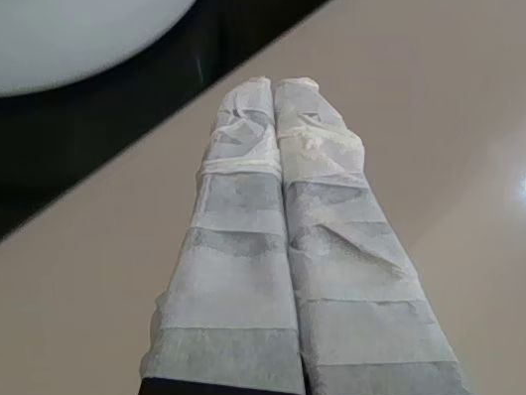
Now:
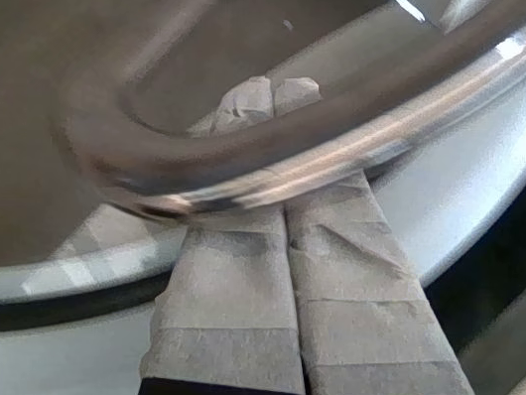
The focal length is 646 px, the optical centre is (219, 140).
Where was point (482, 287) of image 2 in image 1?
[218, 42]
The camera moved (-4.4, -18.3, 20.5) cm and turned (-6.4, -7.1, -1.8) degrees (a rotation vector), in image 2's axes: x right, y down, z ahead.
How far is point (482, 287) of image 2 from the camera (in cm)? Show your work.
Match in image 1: (218, 42)
Lens distortion: small
Without the rotation = (218, 42) rotated by (6.4, 7.1, 1.8) degrees = (304, -33)
Parallax in y = -33 - 287 = -320 px
Pixels from centre = -33 - 140 = -173 px
Depth = (focal length * move down - pixels from centre * move ahead) / parallax = (646 * (-18.3) - (-173) * 20.5) / (-320) = (-11821.8 - (-3546.5)) / (-320) = -8275.3 / (-320) = 25.9 cm
